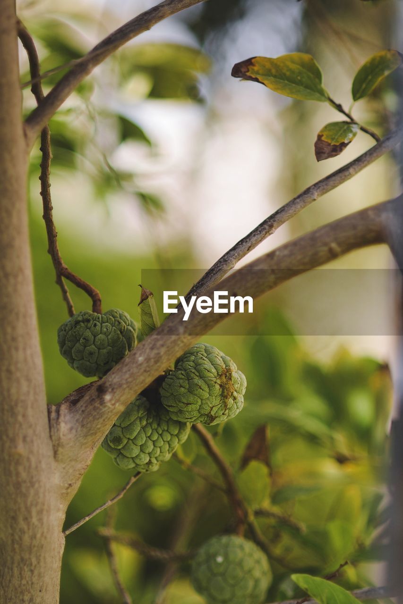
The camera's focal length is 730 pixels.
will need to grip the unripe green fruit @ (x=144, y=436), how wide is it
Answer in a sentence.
Measured across, the unripe green fruit @ (x=144, y=436) comes to 2.6 inches.
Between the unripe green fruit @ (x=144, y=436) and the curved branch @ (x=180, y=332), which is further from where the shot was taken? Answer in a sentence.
When the curved branch @ (x=180, y=332) and the unripe green fruit @ (x=144, y=436) are compared by camera distance, the farther is the unripe green fruit.
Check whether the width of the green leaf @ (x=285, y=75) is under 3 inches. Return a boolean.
True
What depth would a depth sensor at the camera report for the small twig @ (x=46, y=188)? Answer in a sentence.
In this image, the depth of the small twig @ (x=46, y=188) is roughly 21.0 inches.
